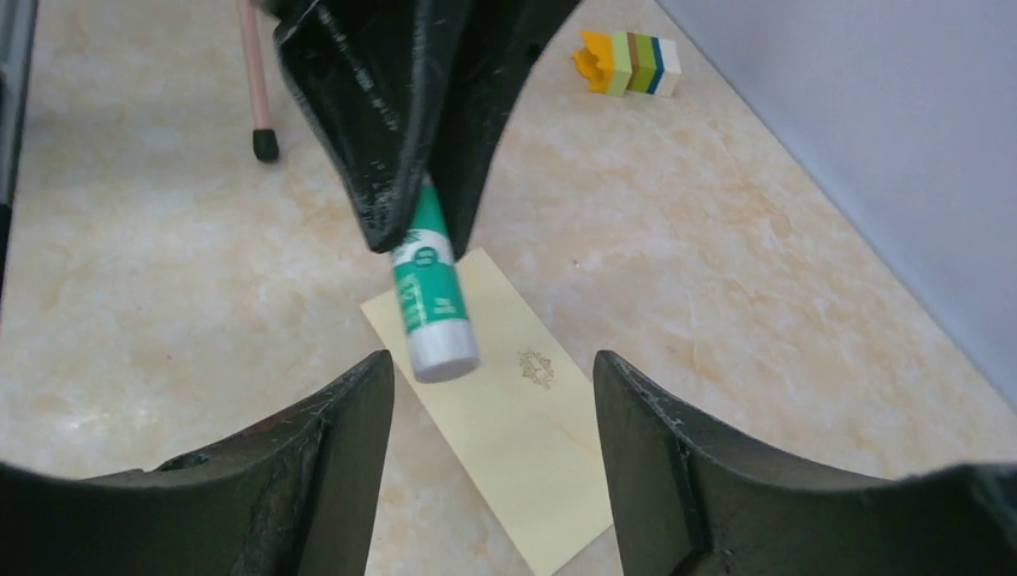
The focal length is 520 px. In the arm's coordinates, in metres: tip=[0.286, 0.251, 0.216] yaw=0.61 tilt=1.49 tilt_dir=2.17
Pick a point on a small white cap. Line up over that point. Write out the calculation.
Small white cap: at (443, 341)
Spot straight below the gripper: (440, 517)
Error right in the image ≈ -0.016 m
Error up in the image ≈ 0.001 m
Image right, in the arm's axes = (cos(yaw), sin(yaw)) = (cos(0.61), sin(0.61)) = (0.820, 0.573)
Image up, in the arm's axes = (-sin(yaw), cos(yaw)) = (-0.573, 0.820)
Move = error right · image right + error up · image up = -0.016 · (0.820, 0.573) + 0.001 · (-0.573, 0.820) = (-0.014, -0.008) m
Goal = tip + move = (0.286, 0.251) + (-0.014, -0.008) = (0.272, 0.243) m
Length of the move = √((-0.014)² + (-0.008)²) = 0.016 m
Lined up before moving (within 0.02 m)? 0.016 < 0.02, so yes
